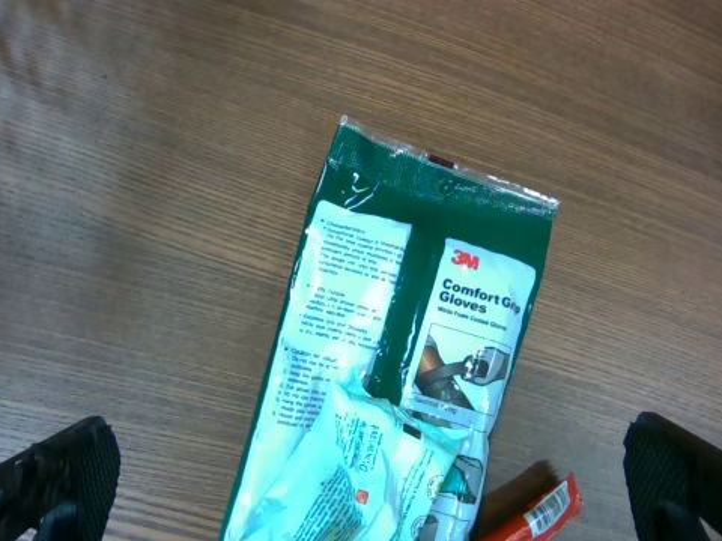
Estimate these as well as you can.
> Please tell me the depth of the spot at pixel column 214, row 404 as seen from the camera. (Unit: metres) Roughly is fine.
0.25 metres
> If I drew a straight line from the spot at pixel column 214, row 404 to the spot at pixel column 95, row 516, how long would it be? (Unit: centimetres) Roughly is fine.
17 centimetres
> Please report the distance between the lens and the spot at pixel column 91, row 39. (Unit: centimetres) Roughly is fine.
25 centimetres
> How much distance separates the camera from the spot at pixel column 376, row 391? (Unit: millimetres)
251 millimetres
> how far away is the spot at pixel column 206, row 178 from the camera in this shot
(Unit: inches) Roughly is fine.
10 inches
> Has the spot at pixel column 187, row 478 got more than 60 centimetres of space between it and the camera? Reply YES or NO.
NO
